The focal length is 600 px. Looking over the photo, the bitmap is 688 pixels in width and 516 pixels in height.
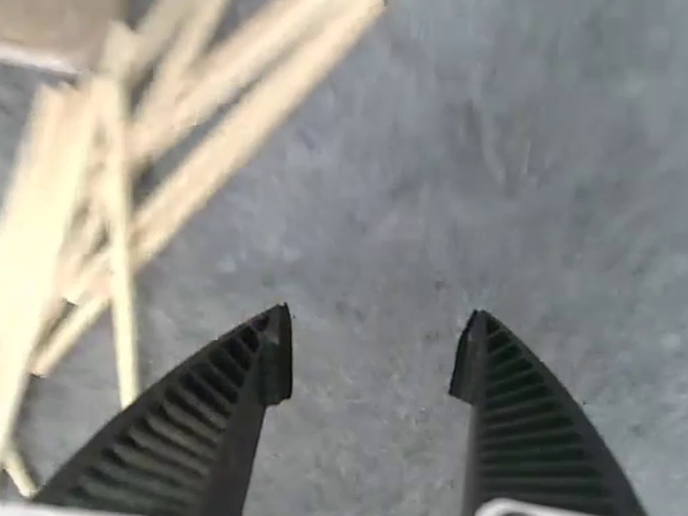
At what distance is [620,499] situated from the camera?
0.274ft

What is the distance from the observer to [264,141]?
229 millimetres

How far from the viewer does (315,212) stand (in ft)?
0.770

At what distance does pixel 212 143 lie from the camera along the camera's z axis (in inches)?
8.78

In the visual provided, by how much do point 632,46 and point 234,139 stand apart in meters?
0.157

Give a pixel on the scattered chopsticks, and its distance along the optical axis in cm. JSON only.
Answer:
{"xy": [233, 112], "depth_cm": 22.6}

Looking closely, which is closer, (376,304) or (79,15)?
(79,15)

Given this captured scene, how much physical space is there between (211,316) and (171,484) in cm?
15.8

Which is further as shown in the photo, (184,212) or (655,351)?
(655,351)

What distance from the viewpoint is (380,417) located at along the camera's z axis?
250 millimetres

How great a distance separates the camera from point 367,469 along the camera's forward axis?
0.833 feet

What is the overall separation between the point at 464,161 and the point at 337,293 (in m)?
0.071

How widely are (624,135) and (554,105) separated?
0.100 ft

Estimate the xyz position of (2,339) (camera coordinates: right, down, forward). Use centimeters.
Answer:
(-13.0, 3.1, 23.1)

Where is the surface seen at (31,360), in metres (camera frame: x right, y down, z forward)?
(-0.120, 0.039, 0.235)

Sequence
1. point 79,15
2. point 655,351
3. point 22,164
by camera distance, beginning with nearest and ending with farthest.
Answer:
1. point 79,15
2. point 22,164
3. point 655,351

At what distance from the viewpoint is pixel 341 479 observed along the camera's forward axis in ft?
0.832

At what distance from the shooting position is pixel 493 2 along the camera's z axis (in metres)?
0.226
